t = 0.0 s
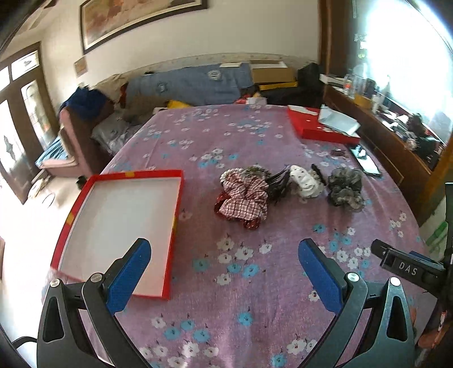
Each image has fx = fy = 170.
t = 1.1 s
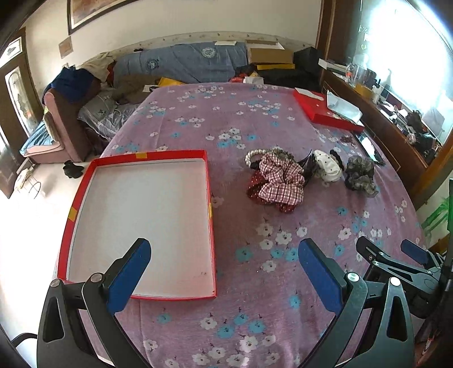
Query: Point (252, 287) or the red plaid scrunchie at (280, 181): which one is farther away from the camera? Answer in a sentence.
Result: The red plaid scrunchie at (280, 181) is deeper.
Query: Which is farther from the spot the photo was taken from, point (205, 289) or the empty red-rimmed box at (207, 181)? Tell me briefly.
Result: The empty red-rimmed box at (207, 181).
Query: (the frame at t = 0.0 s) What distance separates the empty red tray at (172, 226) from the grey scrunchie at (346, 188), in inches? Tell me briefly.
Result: About 12.8 inches apart.
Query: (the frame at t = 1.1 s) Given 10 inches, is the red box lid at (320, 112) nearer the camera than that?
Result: No
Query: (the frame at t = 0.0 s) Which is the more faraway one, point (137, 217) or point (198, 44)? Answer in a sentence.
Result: It's point (198, 44).
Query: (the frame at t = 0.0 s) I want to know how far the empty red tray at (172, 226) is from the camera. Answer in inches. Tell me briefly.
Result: 10.5 inches or so.
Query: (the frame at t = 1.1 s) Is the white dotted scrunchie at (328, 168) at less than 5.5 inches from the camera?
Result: No
